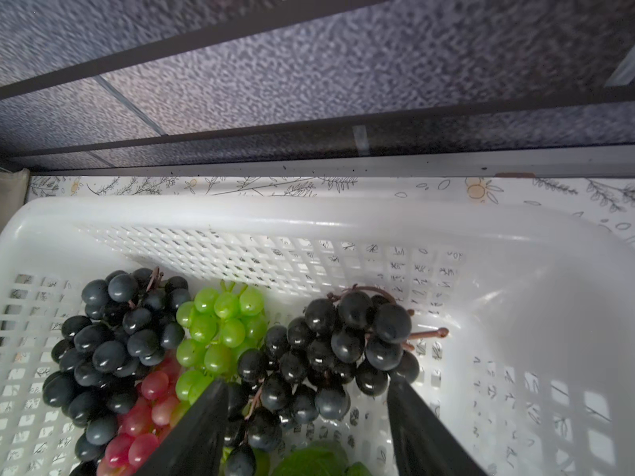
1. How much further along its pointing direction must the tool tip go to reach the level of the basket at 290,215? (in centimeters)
approx. 5.1 cm
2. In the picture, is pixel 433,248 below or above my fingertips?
above
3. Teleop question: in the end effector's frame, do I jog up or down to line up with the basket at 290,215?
up
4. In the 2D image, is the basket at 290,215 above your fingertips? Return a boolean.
true
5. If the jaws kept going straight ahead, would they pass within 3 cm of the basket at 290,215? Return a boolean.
false
